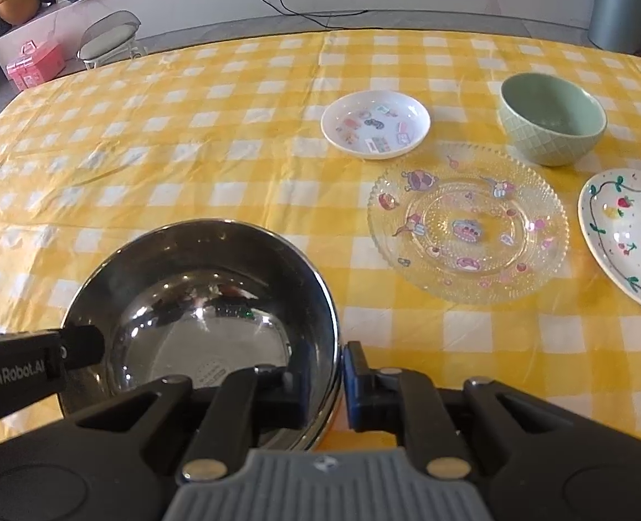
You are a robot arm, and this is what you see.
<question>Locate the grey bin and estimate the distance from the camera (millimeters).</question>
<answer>[620, 1], 1015 millimetres</answer>
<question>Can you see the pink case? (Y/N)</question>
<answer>Y</answer>
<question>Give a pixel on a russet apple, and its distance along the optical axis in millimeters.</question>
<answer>I'd need a view that shows the russet apple, and this one doesn't.</answer>
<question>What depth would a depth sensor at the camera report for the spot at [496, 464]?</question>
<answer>approximately 62 millimetres</answer>
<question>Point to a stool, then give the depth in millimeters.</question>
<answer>[110, 37], 1299 millimetres</answer>
